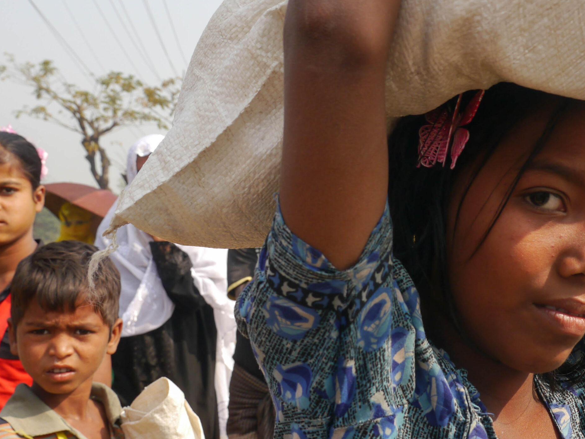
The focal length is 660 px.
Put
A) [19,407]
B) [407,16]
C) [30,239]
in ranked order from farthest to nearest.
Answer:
[30,239] → [19,407] → [407,16]

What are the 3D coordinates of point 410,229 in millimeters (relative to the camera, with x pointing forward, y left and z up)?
(997, -179, -15)

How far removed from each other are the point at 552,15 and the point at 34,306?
6.11 ft

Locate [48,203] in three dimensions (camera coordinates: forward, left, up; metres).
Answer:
(5.56, 2.02, 0.13)

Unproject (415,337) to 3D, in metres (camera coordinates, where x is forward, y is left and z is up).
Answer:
(0.90, -0.17, -0.16)

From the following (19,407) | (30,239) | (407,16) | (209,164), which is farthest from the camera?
(30,239)

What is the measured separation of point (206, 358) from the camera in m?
3.42

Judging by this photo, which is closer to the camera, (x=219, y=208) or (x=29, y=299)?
(x=219, y=208)

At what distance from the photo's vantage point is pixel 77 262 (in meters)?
2.25

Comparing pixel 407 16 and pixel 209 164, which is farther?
pixel 209 164

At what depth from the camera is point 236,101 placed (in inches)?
34.5

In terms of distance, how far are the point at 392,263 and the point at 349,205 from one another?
0.17 m

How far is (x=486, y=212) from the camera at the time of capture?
903mm

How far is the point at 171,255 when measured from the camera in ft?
11.3

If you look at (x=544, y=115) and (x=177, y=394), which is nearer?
(x=544, y=115)

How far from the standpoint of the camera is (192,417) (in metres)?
2.18

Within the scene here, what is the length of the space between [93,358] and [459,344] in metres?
1.48

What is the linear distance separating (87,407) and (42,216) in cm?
6455

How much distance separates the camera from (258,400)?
8.80 ft

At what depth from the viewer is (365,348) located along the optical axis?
0.84 metres

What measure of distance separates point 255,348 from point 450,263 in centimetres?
30

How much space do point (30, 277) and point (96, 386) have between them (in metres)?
0.43

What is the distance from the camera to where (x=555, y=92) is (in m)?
0.78
